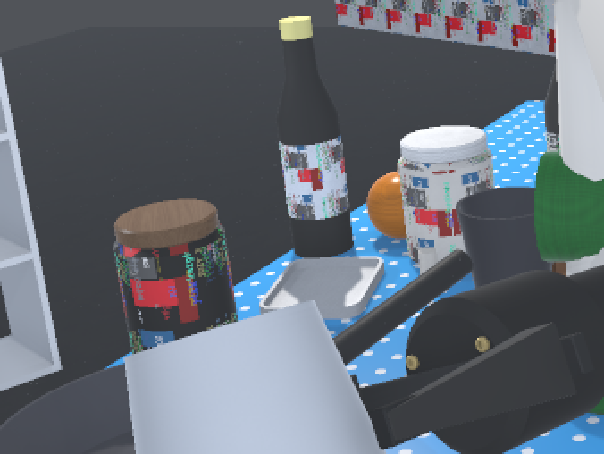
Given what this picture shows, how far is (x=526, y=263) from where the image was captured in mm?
1026

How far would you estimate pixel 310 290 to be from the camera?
116.7 centimetres

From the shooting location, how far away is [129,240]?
1022 millimetres

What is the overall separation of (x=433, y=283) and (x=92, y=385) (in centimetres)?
26.3

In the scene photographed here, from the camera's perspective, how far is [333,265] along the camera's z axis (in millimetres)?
1216

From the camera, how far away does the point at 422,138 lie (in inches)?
46.34

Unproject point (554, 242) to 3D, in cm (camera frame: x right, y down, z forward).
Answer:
(17.2, 1.1, 85.7)

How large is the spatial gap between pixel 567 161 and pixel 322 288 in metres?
0.36

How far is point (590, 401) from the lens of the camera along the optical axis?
0.44 meters

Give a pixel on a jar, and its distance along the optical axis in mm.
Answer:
[440,183], 1144 mm

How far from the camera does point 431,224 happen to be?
116.2 cm

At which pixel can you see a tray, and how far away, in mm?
(326,285), 1174 mm

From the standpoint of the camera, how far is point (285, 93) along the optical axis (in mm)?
1219

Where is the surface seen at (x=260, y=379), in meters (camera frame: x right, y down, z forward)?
(-0.011, 0.040, 0.341)
